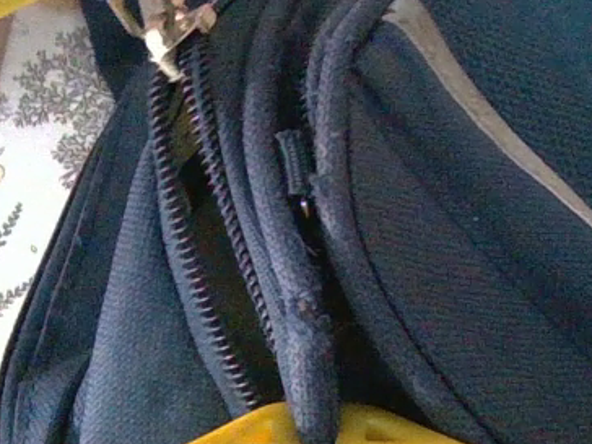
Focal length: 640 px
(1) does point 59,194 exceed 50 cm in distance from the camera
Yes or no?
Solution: No
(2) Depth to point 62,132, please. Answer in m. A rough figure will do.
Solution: 0.24 m.
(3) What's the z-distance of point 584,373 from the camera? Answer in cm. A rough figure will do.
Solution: Its depth is about 10 cm.
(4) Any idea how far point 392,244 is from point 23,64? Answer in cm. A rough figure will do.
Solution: 21 cm or so.
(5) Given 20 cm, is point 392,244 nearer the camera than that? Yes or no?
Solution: Yes
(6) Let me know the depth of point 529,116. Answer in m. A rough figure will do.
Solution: About 0.11 m from the camera.
